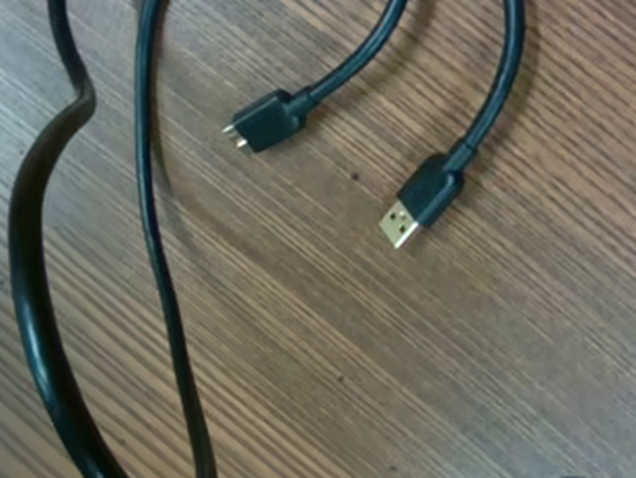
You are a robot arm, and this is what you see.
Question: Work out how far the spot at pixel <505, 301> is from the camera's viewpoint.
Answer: about 23.2 centimetres

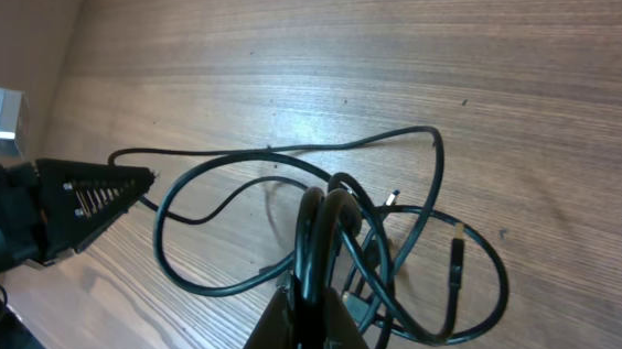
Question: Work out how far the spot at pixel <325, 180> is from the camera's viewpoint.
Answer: about 40.5 centimetres

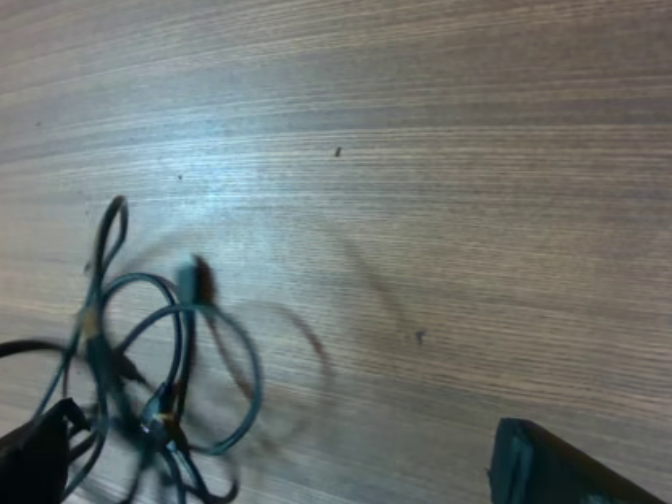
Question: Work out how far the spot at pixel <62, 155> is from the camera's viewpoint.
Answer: about 43.4 centimetres

